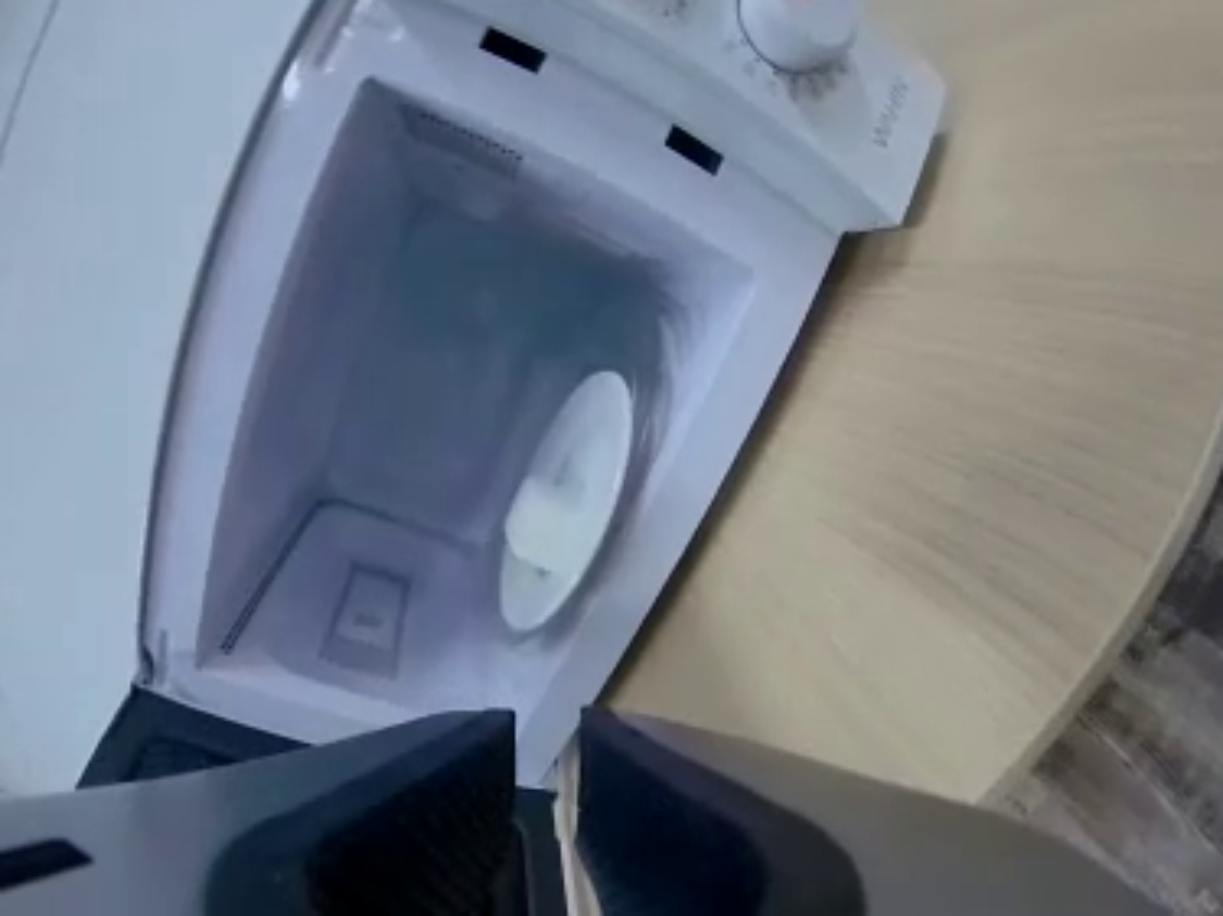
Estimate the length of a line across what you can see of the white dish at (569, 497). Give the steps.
Actual span ≈ 14.7 cm
Edge pixels: (509, 626), (623, 381)
Span in the image = √((623 - 509)² + (626 - 381)²) = 270 px
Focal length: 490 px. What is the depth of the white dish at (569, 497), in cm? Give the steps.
Depth = focal length · actual span / span in the image = 490 · 14.7 / 270 = 26.7 cm
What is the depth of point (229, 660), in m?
0.22
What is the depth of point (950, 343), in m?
0.14
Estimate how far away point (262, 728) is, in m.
0.21
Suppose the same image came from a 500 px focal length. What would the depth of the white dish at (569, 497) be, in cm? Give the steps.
Depth = focal length · actual span / span in the image = 500 · 14.7 / 270 = 27.2 cm
